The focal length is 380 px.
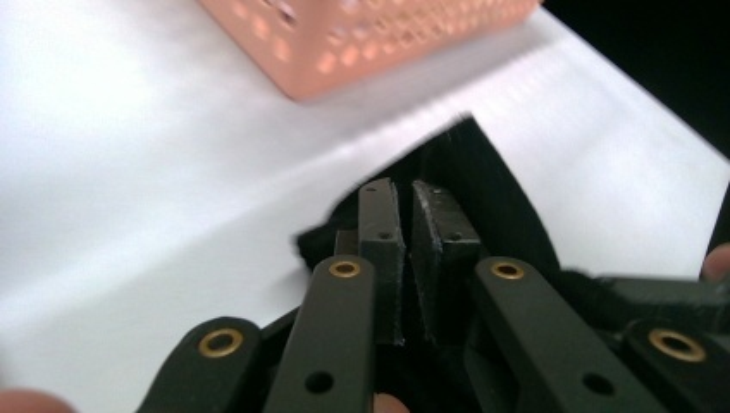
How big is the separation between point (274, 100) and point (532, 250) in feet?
0.437

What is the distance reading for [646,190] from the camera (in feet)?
0.828

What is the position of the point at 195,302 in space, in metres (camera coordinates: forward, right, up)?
(0.120, -0.054, -0.031)

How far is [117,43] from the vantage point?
6.32 inches

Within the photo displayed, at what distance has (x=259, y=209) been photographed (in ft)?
0.474

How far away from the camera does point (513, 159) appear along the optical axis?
0.717 feet

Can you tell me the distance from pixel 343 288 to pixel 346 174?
0.105 m

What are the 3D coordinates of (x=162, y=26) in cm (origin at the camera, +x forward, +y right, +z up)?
(17.5, -9.5, 8.5)

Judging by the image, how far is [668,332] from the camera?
5.8cm

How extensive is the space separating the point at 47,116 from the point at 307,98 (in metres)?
0.102

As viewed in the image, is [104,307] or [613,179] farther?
[613,179]

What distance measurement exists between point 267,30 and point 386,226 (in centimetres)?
12.2

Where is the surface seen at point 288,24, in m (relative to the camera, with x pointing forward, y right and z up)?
(0.152, -0.031, 0.074)

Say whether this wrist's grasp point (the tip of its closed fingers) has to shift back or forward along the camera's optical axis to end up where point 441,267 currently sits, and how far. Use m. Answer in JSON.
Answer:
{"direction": "back", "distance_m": 0.029}

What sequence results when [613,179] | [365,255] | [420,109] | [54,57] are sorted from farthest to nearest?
[613,179]
[420,109]
[54,57]
[365,255]

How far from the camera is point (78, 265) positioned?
0.113 m

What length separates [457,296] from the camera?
84mm

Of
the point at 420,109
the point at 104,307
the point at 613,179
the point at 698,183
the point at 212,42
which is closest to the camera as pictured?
the point at 104,307

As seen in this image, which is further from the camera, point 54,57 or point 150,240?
point 54,57

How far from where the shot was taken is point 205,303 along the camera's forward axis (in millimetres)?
121

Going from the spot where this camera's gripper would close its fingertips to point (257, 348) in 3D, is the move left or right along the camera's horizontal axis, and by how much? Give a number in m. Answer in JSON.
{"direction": "left", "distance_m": 0.027}

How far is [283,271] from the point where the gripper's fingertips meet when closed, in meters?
0.051

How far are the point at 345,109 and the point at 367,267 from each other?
0.131 m

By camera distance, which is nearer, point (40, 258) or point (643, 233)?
point (40, 258)

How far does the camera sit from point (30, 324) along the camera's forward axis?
0.102 metres

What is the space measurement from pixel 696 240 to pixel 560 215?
0.116 meters

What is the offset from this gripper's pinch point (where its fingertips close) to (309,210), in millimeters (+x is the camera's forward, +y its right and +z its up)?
(40, -33, 0)
